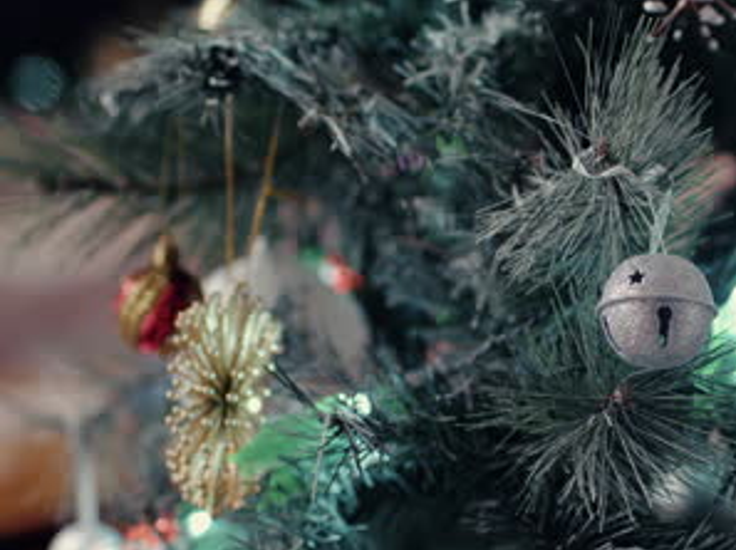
the red ornament at x=154, y=301 end-to-end length = 2.1 inches
gripper opening for the silver jingle bell ornament at x=657, y=310 = 1.6 inches
longest side of the gold ball ornament at x=219, y=395 = 3.6 inches
lens-to-gold ball ornament at x=219, y=395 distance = 27.0 inches
the red ornament at x=154, y=301 or the silver jingle bell ornament at x=657, y=310 farther away = The red ornament
